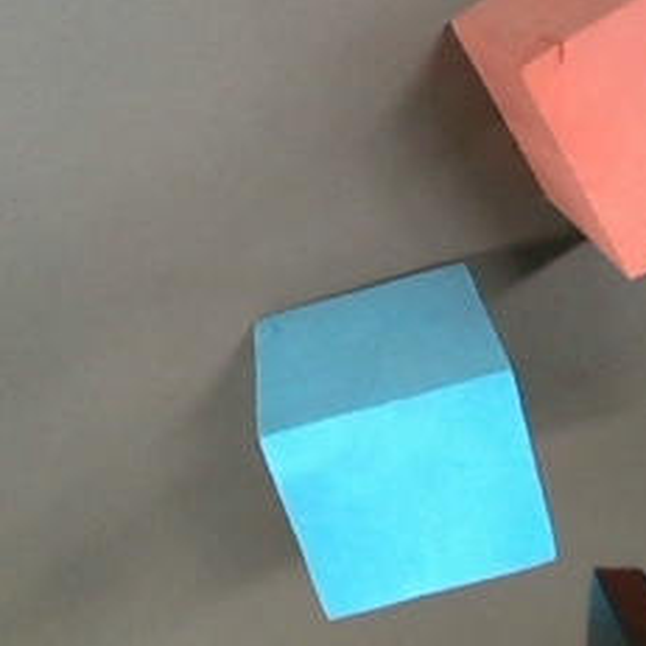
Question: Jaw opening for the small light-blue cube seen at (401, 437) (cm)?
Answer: 6.0 cm

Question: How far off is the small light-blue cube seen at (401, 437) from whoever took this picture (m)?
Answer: 0.252 m

